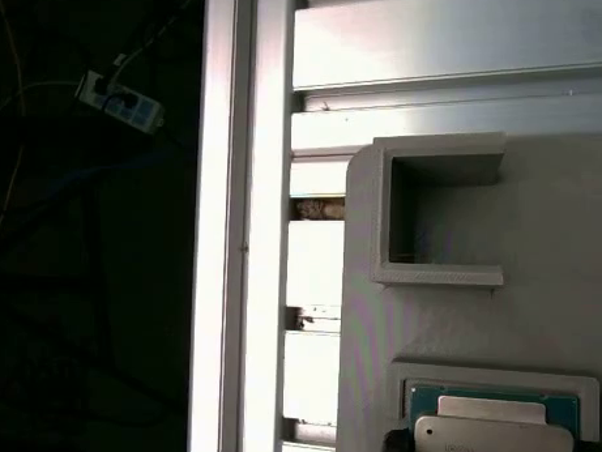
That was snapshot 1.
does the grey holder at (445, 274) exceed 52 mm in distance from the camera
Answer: yes
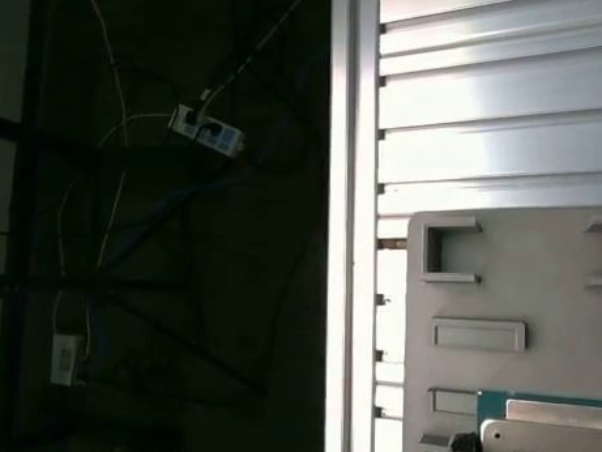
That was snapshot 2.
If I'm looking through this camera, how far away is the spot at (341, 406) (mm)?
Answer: Relative to the camera, the spot at (341, 406) sits at a depth of 337 mm.
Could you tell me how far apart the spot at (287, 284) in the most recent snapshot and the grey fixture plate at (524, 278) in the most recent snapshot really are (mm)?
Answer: Straight-line distance, the spot at (287, 284) in the most recent snapshot to the grey fixture plate at (524, 278) in the most recent snapshot: 965 mm.
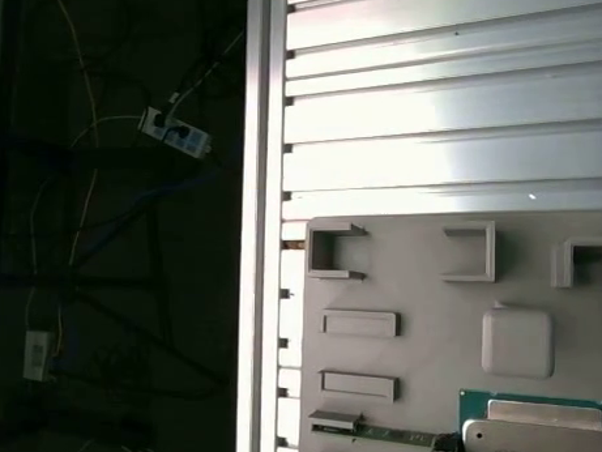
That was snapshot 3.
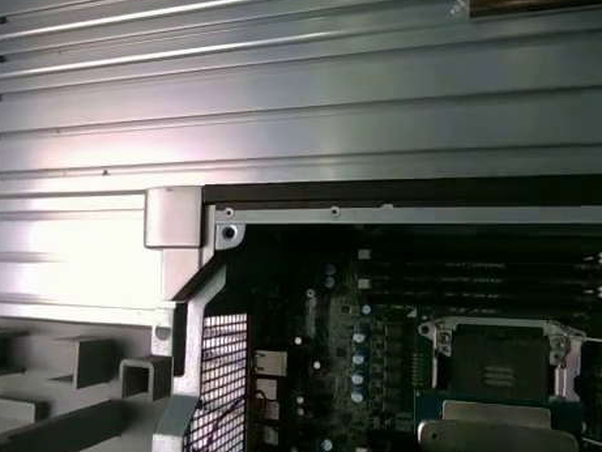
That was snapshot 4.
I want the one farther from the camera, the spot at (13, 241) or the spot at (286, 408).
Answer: Between the spot at (13, 241) and the spot at (286, 408), the more distant from the lens is the spot at (13, 241).
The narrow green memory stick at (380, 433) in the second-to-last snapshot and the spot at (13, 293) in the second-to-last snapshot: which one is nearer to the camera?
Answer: Measured from the camera, the closer of the narrow green memory stick at (380, 433) in the second-to-last snapshot and the spot at (13, 293) in the second-to-last snapshot is the narrow green memory stick at (380, 433) in the second-to-last snapshot.
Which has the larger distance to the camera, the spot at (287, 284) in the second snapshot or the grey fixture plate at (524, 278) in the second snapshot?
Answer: Depth comparison of the spot at (287, 284) in the second snapshot and the grey fixture plate at (524, 278) in the second snapshot: the farther is the spot at (287, 284) in the second snapshot.
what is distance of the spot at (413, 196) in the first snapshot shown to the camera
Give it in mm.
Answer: From where the picture was taken, the spot at (413, 196) in the first snapshot shown is about 156 mm away.
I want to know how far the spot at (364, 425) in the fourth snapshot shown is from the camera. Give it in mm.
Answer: The z-distance from the camera to the spot at (364, 425) in the fourth snapshot shown is 335 mm.
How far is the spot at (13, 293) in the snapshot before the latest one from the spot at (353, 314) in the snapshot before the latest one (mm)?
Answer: Measured point to point, the spot at (13, 293) in the snapshot before the latest one and the spot at (353, 314) in the snapshot before the latest one are 1580 mm apart.
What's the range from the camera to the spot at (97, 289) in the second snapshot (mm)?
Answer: As far as I can tell, the spot at (97, 289) in the second snapshot is 1481 mm from the camera.
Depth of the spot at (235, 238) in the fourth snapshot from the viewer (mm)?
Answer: From where the picture was taken, the spot at (235, 238) in the fourth snapshot is about 230 mm away.
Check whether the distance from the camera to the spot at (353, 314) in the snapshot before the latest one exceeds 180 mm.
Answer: yes
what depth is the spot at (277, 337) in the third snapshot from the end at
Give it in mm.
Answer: Looking through the camera, the spot at (277, 337) in the third snapshot from the end is about 1236 mm away.
